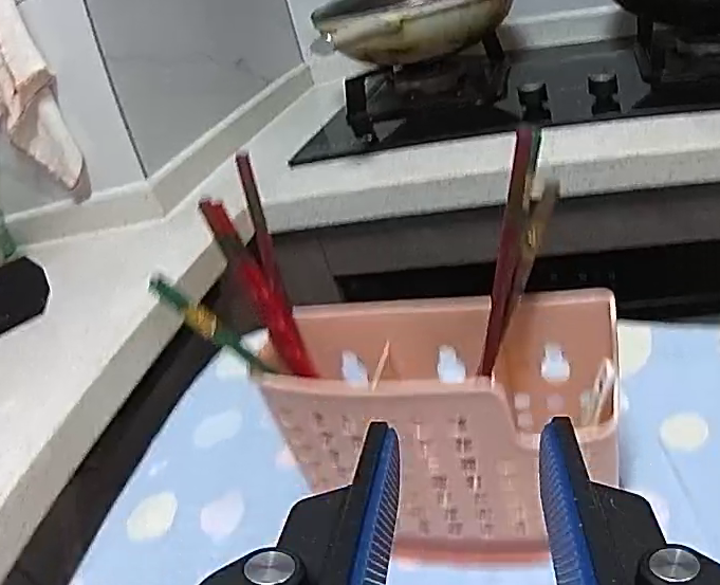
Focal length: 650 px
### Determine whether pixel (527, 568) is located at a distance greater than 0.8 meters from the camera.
No.

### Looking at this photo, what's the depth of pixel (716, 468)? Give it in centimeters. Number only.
35.9

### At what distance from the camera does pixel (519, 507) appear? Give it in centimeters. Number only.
33.1

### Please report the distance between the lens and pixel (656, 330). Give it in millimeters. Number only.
463

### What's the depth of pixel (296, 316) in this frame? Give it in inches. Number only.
15.0

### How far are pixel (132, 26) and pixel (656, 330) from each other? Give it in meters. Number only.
0.763

